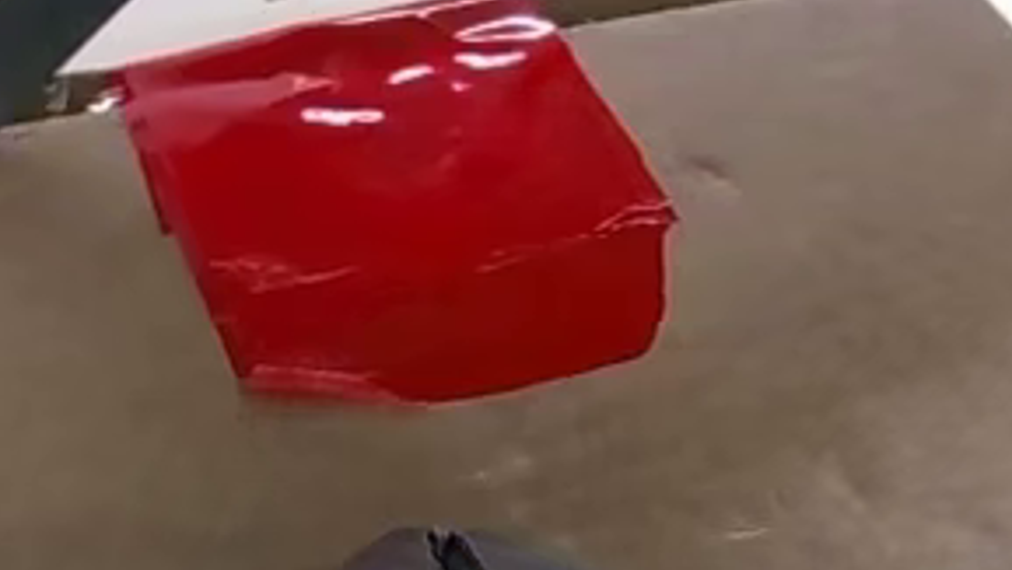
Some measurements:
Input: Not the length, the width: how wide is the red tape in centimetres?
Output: 4.5 centimeters
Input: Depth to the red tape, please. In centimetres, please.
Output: 12.9 centimeters
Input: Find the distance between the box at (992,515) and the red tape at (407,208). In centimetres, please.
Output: 5.8 centimeters
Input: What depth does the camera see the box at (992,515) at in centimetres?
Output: 11.5 centimeters
